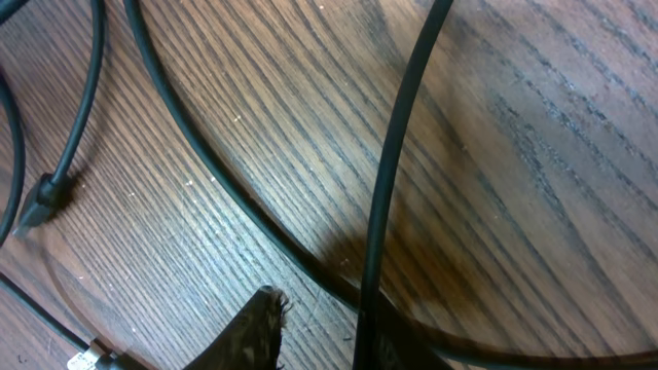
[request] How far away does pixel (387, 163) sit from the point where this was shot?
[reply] 9.5 centimeters.
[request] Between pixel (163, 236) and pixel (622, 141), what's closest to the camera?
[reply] Pixel (622, 141).
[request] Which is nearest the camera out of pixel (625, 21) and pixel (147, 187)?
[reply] Pixel (625, 21).
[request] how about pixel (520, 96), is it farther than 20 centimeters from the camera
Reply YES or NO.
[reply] NO.
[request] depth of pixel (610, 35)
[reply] 8.0 centimeters.
